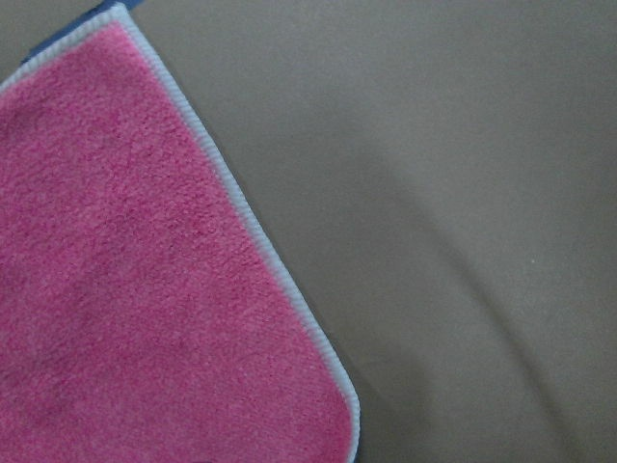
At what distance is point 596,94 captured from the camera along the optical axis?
18.3cm

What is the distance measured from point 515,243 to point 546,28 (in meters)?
0.090

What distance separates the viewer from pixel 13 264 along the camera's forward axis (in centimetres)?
19.2

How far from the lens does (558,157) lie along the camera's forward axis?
18.4 cm

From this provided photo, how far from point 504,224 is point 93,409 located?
0.624 feet

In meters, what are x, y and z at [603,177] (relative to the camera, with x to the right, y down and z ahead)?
(0.121, -0.022, 0.183)

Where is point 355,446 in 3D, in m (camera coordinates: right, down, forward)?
(0.019, 0.090, 0.185)

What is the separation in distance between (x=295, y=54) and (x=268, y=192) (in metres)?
0.060

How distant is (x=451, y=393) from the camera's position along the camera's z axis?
0.186 meters

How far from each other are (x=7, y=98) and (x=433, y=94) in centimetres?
18.1

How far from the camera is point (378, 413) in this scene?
18.7 centimetres

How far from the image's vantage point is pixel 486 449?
7.28 inches

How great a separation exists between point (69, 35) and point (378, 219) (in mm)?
153

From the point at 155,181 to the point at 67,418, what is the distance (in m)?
0.108

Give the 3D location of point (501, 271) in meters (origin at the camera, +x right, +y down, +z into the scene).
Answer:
(0.080, 0.017, 0.185)

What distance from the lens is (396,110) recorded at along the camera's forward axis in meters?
0.187

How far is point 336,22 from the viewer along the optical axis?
188 mm

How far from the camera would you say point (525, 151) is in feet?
0.605
